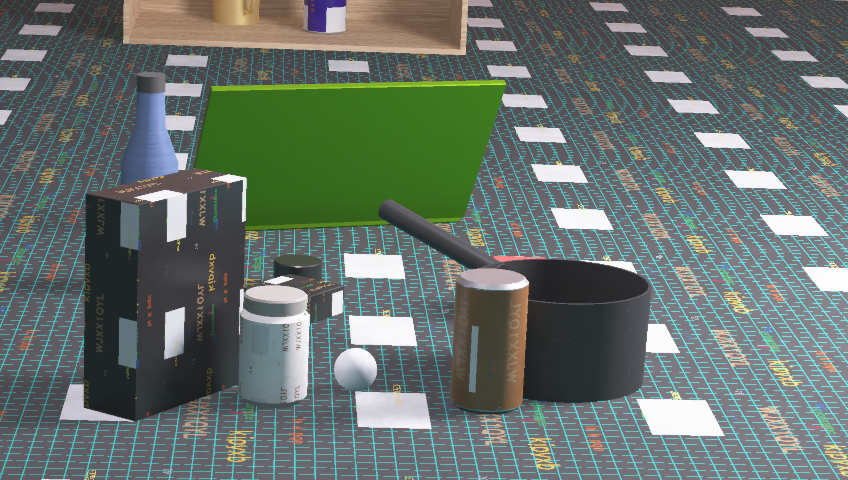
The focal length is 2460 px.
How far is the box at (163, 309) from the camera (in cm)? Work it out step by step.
Physical size ≈ 21.1 cm
Endpoints: (163, 410), (165, 175)
Size in pixels = √((165 - 163)² + (410 - 175)²) = 235 px
Distance = focal length · physical size / size in pixels = 2460 · 21.1 / 235 = 220.9 cm
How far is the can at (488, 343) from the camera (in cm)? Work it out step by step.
Physical size ≈ 13.1 cm
Endpoints: (485, 414), (493, 269)
Size in pixels = √((493 - 485)² + (414 - 269)²) = 145 px
Distance = focal length · physical size / size in pixels = 2460 · 13.1 / 145 = 222.2 cm
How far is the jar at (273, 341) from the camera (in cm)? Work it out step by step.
Physical size ≈ 10.9 cm
Endpoints: (271, 407), (275, 286)
Size in pixels = √((275 - 271)² + (407 - 286)²) = 121 px
Distance = focal length · physical size / size in pixels = 2460 · 10.9 / 121 = 221.6 cm
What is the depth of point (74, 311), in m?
2.505
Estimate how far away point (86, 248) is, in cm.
216.1
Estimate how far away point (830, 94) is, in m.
3.948
